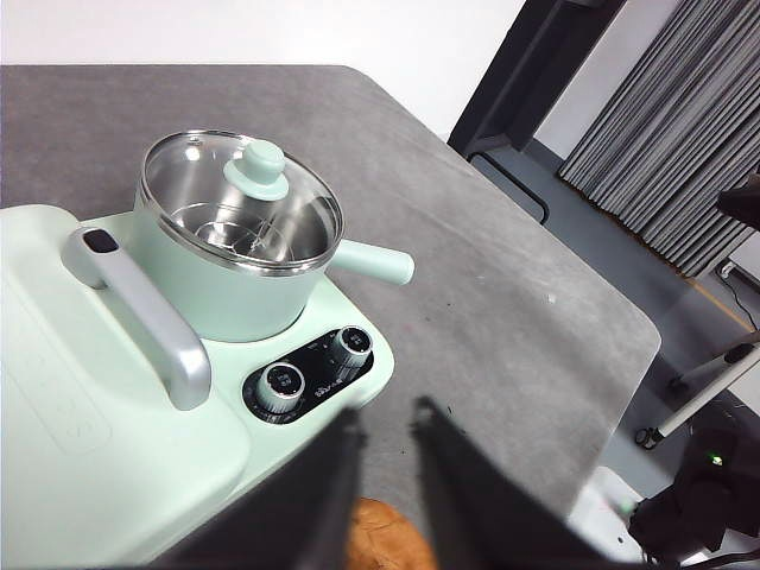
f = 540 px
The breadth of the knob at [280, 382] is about 3.2 centimetres.
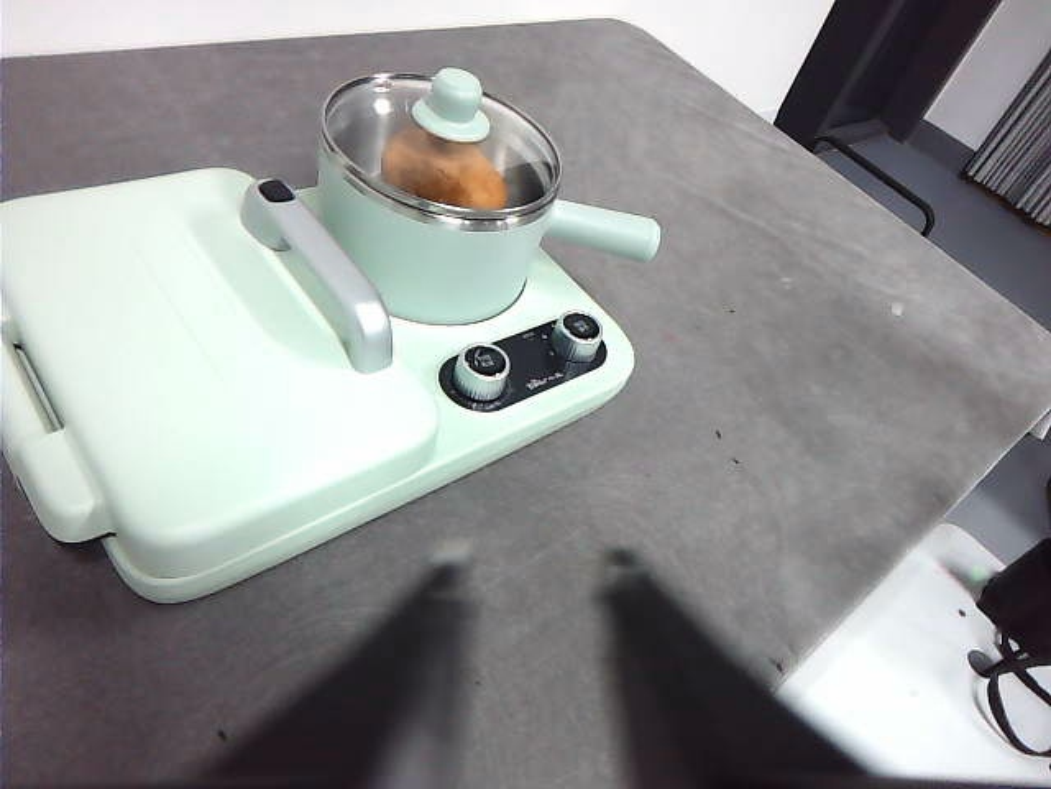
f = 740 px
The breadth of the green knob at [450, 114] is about 4.1 centimetres.
